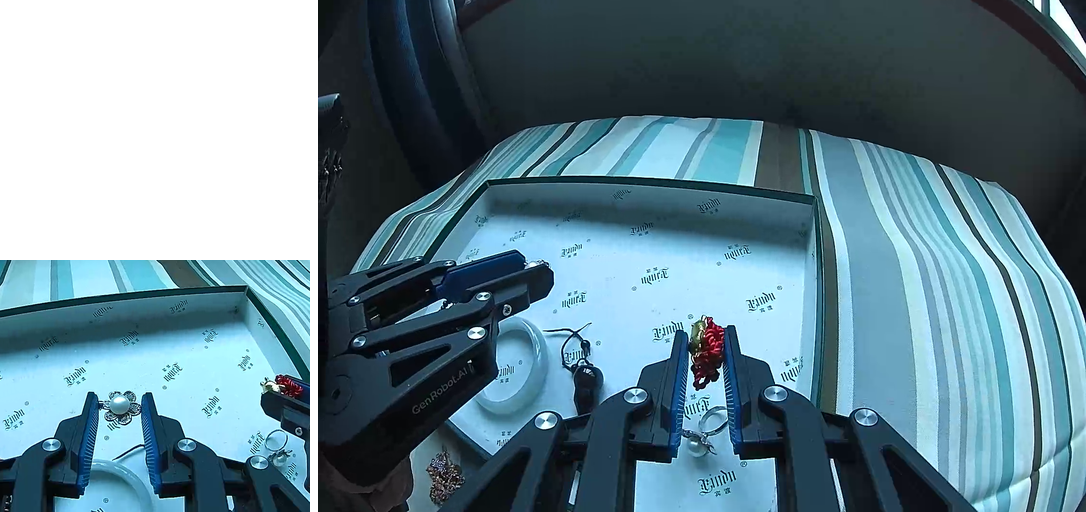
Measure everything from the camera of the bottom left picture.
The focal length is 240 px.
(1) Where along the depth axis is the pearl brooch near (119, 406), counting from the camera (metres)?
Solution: Seen from the camera, the pearl brooch near (119, 406) lies at a depth of 0.167 m.
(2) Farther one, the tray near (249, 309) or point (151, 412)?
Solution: Of the tray near (249, 309) and point (151, 412), the one with the larger depth is the tray near (249, 309).
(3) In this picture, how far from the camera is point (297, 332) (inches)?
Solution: The depth of point (297, 332) is 9.9 in.
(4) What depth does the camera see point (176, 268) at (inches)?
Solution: The camera sees point (176, 268) at a depth of 11.7 in.
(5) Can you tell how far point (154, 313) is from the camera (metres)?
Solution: The z-distance from the camera to point (154, 313) is 0.209 m.
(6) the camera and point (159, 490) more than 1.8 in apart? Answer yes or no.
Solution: yes
